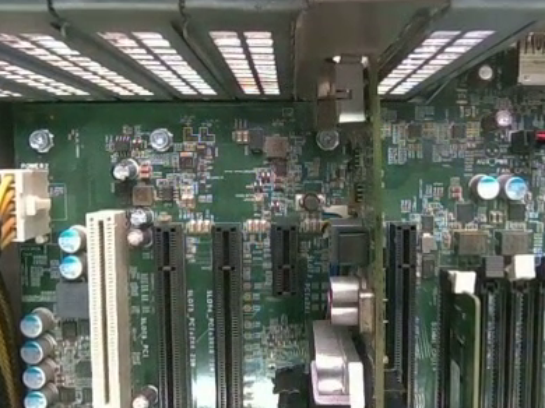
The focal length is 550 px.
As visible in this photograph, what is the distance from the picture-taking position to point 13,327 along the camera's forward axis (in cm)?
19.4

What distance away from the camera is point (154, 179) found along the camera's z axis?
0.20 metres

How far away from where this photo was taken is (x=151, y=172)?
19.8 centimetres

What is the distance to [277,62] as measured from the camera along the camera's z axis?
0.13m

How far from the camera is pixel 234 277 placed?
0.644 feet

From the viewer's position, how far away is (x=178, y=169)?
0.20 m

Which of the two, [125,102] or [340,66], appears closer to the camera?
[340,66]

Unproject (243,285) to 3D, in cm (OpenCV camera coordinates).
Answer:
(-1.0, 2.9, 19.8)

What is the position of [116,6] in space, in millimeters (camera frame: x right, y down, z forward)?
(-24, -31, 88)

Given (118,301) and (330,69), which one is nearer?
(330,69)

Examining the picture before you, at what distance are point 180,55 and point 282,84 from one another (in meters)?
0.04

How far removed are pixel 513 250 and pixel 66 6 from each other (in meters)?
0.16

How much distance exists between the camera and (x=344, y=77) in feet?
0.39

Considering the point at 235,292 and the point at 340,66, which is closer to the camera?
the point at 340,66

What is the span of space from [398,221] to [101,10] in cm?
13.3

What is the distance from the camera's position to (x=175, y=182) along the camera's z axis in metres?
0.20

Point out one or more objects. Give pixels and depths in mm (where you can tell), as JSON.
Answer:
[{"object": "gpu", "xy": [341, 384]}, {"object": "motherboard", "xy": [213, 164], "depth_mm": 197}]

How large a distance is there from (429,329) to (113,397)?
0.371 ft
